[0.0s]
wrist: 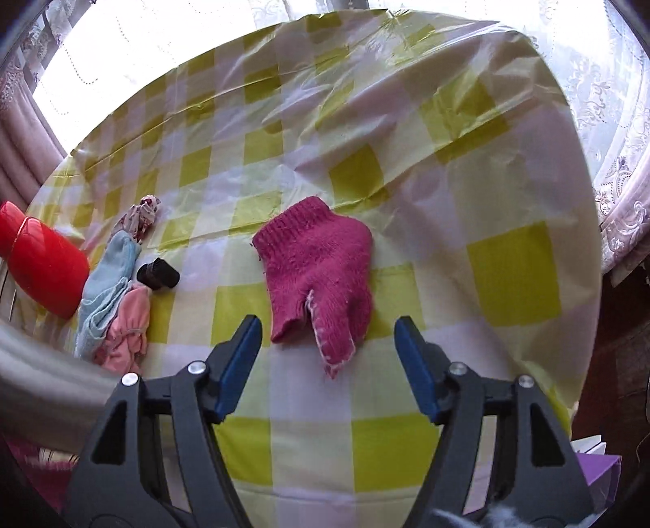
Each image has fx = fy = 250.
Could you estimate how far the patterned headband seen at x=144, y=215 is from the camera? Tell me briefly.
About 271 mm.
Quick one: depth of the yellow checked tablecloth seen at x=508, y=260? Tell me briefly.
Roughly 118 mm from the viewpoint.
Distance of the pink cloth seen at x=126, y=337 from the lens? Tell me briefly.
Roughly 162 mm from the viewpoint.
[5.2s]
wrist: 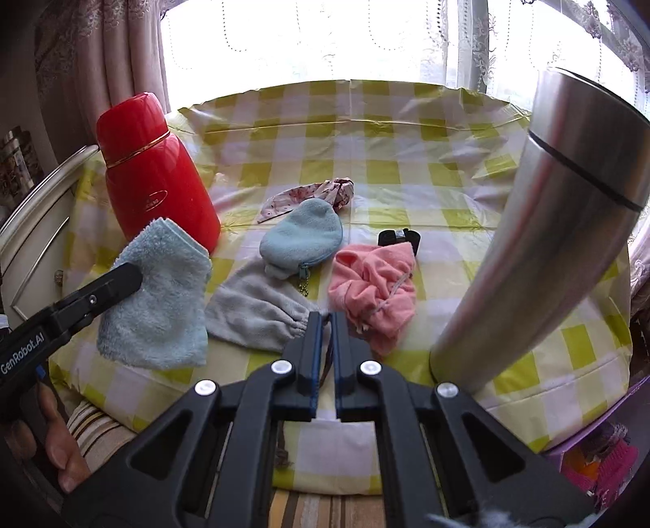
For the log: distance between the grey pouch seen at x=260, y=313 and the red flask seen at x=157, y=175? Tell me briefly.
roughly 188 mm
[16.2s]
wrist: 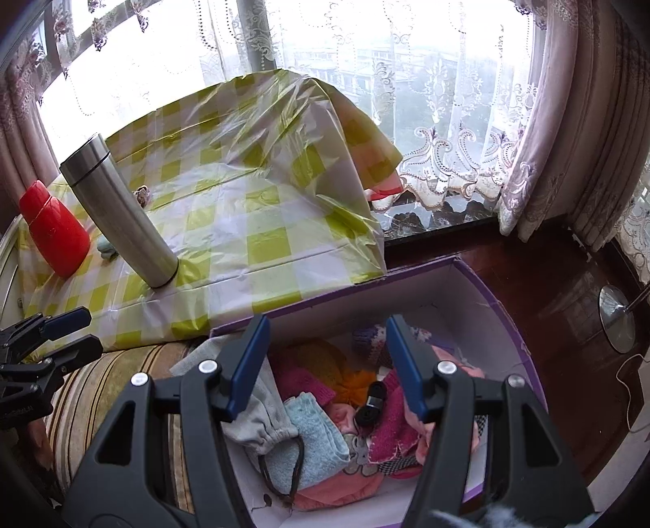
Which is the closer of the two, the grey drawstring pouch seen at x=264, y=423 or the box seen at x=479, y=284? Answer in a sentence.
It's the grey drawstring pouch.
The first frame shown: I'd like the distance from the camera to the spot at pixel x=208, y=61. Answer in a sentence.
I'd estimate 301 mm.
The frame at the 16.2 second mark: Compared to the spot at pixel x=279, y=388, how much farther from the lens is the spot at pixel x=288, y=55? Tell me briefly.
by 325 mm
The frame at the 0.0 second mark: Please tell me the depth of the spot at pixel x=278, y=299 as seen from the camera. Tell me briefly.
Looks like 181 mm.
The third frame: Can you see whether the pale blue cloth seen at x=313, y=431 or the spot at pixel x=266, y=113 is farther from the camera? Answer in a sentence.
That's the spot at pixel x=266, y=113.
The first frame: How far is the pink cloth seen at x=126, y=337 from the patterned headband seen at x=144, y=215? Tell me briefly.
Best guess: 181 mm.
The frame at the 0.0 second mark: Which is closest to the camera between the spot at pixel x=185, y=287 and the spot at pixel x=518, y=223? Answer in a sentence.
The closer one is the spot at pixel x=518, y=223.
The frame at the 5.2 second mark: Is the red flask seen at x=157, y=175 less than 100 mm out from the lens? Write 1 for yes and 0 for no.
0
